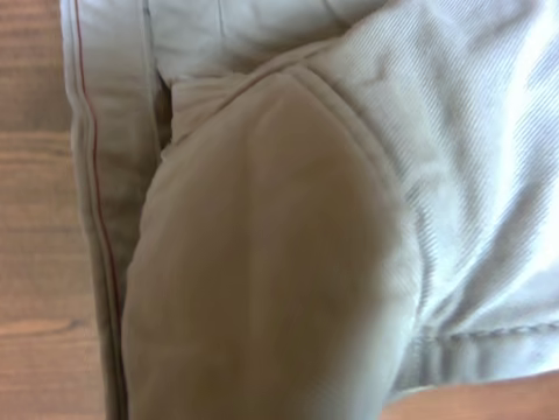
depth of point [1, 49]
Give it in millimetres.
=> ~226 mm.
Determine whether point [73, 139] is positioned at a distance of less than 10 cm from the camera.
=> No.
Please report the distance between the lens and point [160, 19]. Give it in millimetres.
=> ~234 mm.
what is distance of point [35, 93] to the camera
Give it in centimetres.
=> ~23.8 cm.
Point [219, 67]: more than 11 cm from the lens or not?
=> Yes.
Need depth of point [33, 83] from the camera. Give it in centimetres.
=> ~23.5 cm.
